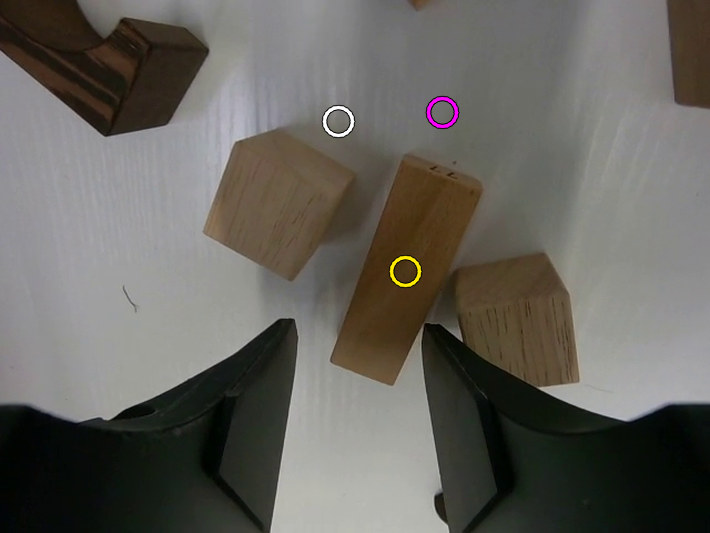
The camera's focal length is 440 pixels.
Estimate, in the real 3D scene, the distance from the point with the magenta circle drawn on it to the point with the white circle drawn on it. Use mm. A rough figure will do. Roughly 31 mm.
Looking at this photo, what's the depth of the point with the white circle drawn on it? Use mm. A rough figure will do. The camera is 132 mm from the point with the white circle drawn on it.
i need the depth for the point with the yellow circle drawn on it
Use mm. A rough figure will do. Estimated at 133 mm.
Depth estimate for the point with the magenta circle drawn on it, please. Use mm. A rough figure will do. Somewhere near 126 mm.
